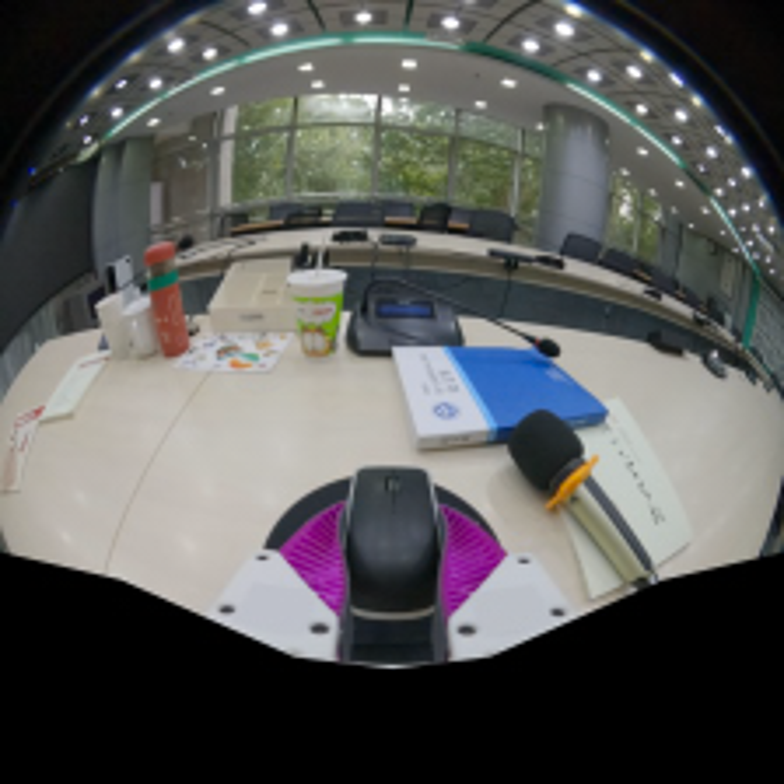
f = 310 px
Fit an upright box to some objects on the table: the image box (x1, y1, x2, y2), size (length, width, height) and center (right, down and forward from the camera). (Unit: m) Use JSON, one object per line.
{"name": "black conference microphone", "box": [508, 410, 658, 588], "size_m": [0.256, 0.055, 0.073], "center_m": [0.202, 0.120, 0.226]}

